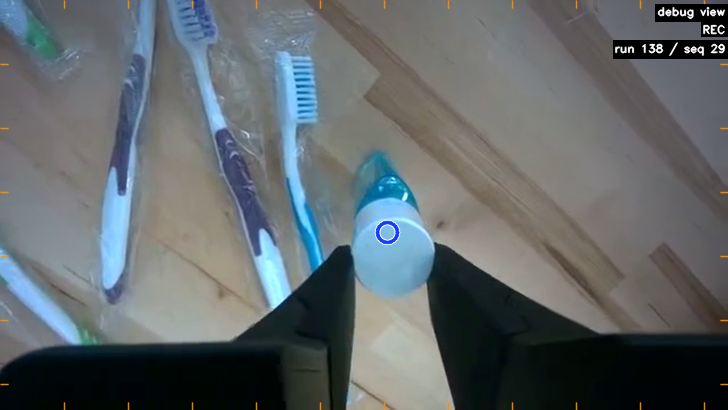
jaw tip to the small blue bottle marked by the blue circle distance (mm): 17
